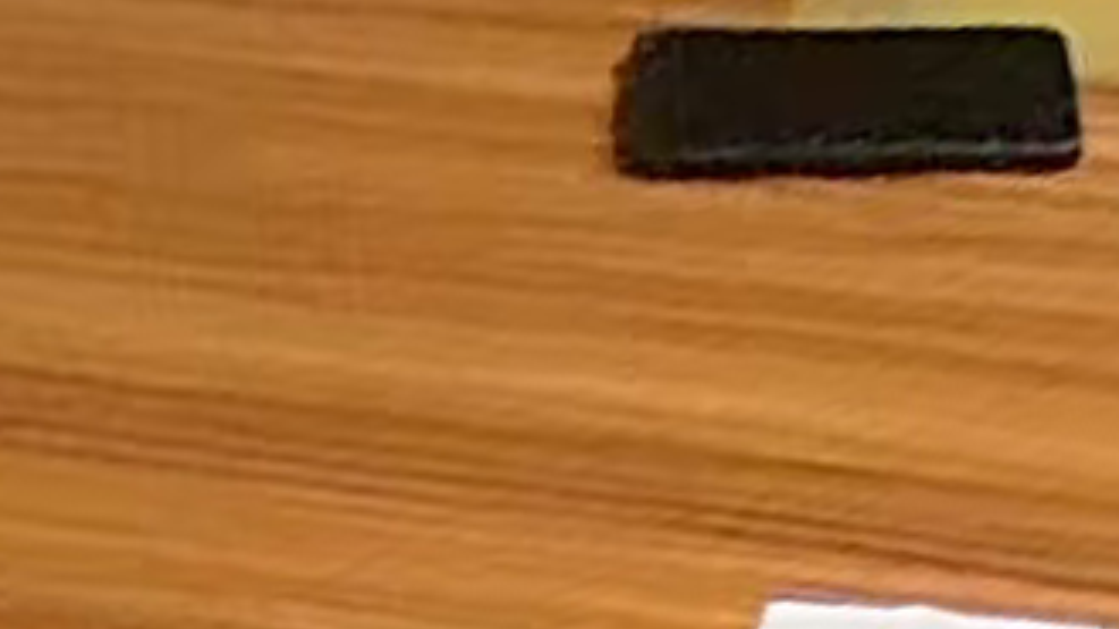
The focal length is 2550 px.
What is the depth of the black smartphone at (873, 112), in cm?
93.6
